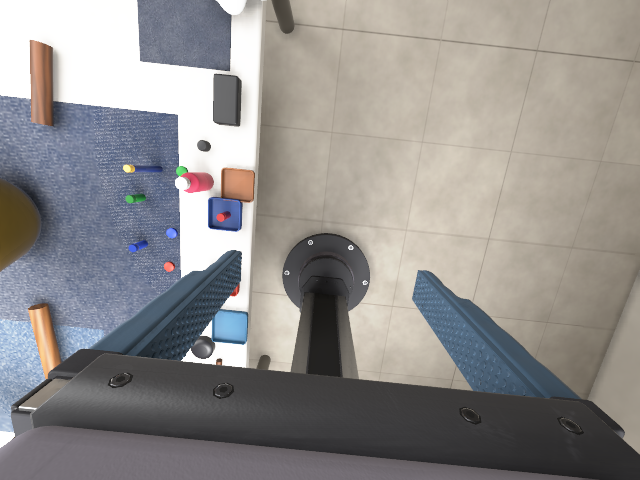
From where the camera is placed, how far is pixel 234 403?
0.062m

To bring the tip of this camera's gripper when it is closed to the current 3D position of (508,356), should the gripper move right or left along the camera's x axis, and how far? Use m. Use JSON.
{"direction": "right", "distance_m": 0.068}

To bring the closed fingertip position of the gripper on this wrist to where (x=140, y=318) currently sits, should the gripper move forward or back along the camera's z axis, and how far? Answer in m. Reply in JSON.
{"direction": "back", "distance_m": 0.098}

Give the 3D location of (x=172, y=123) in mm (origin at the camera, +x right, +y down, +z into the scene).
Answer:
(-376, -297, 709)

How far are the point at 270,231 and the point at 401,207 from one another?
27.98 inches

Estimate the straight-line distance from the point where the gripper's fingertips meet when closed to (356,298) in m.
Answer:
1.386

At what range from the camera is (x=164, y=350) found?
10.5cm

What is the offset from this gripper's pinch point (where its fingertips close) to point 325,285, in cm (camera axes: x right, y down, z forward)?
(2.2, 20.5, 120.6)

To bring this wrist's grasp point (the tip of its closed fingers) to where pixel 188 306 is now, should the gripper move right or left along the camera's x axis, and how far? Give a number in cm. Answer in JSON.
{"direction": "left", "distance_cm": 6.4}

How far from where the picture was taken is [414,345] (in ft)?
5.448

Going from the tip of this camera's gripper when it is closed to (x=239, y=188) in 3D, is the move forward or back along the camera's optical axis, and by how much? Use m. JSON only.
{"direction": "forward", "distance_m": 0.537}

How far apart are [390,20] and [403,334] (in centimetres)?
161.1

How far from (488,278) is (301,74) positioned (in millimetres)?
1453

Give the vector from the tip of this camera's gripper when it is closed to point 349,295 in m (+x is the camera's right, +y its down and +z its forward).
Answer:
(0.146, 0.261, 1.234)

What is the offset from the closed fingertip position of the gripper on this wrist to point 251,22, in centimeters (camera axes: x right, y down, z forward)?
(-16.7, -53.7, 44.7)

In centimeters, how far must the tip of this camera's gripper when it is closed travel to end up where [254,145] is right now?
60.8

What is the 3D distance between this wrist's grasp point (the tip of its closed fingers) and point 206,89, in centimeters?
69.0

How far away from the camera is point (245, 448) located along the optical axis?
5.3cm

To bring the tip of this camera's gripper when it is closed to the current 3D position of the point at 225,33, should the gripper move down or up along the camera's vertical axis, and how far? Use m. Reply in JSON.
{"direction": "up", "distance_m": 0.513}

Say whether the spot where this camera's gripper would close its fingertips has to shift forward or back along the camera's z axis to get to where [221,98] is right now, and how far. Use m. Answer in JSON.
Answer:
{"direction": "forward", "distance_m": 0.455}
